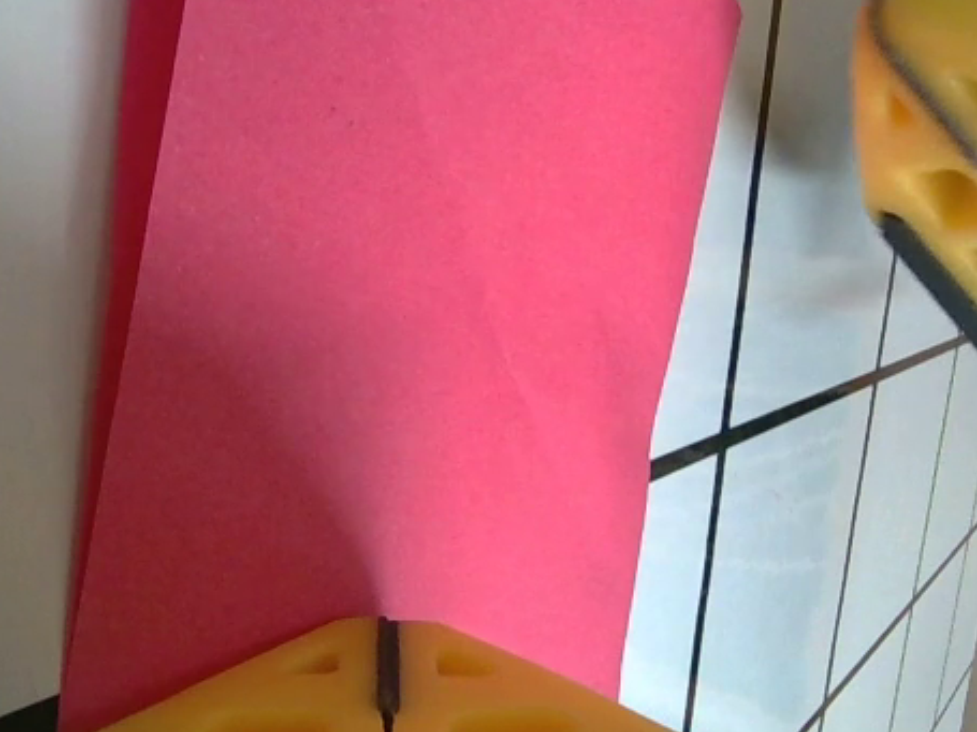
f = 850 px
- Is the pink paper located at x=454, y=59 beyond where the jaws end up after a 4 cm advance along their pointing direction? (yes/no)
- no
- Estimate the sideways and vertical offset of the pink paper located at x=454, y=59 from the gripper's line of sight.
- 0.7 cm to the right, 6.0 cm up
